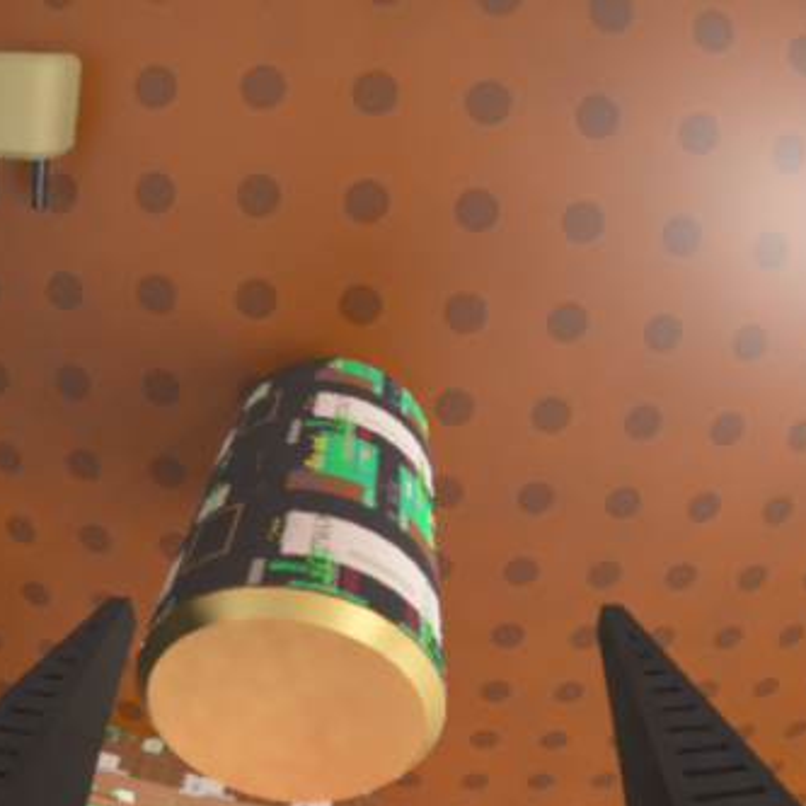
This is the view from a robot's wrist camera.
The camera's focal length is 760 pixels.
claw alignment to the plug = Left by 10.2 cm, then up by 8.0 cm
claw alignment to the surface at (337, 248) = Left by 1.5 cm, then up by 2.9 cm
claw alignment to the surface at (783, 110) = Right by 12.3 cm, then up by 7.9 cm
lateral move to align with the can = Left by 1.0 cm
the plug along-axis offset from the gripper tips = 10.3 cm
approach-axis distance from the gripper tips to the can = 0.7 cm
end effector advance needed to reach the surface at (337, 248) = 12.7 cm
